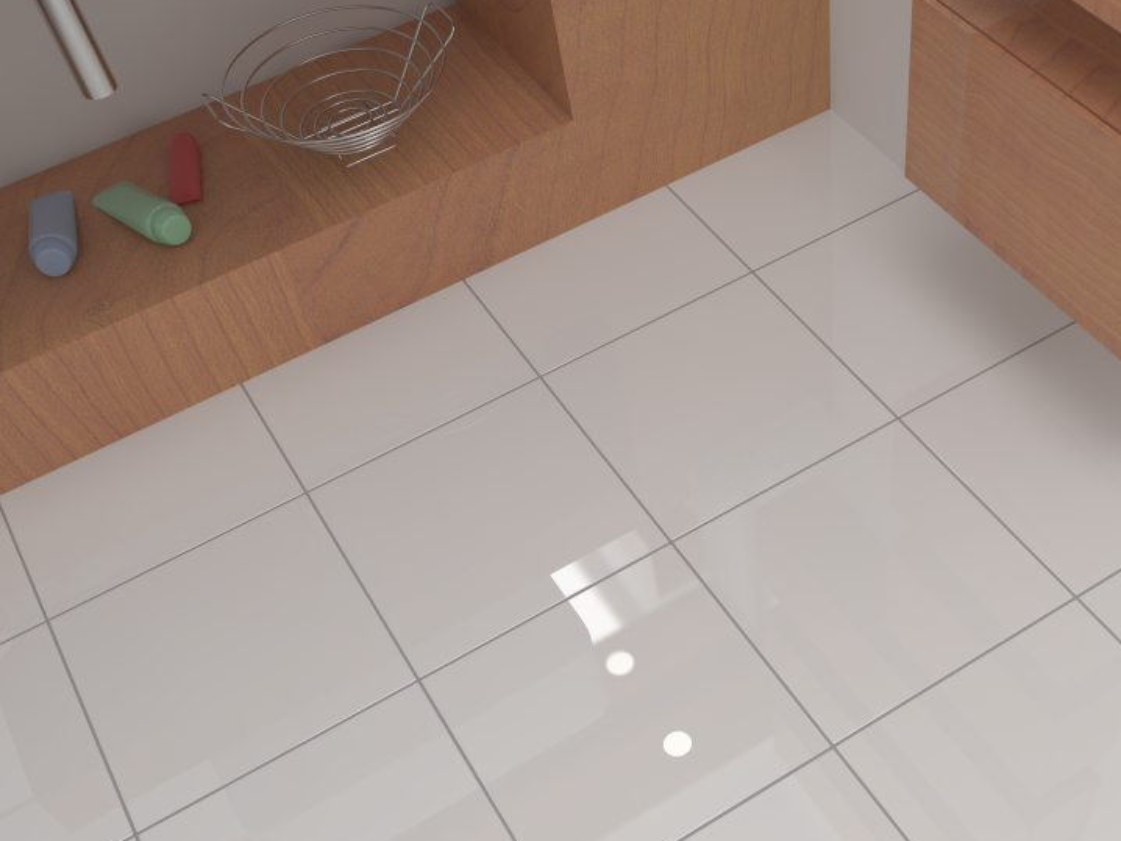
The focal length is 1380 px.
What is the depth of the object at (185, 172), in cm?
183.9
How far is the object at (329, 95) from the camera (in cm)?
181.3
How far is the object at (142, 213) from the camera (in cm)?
178.3
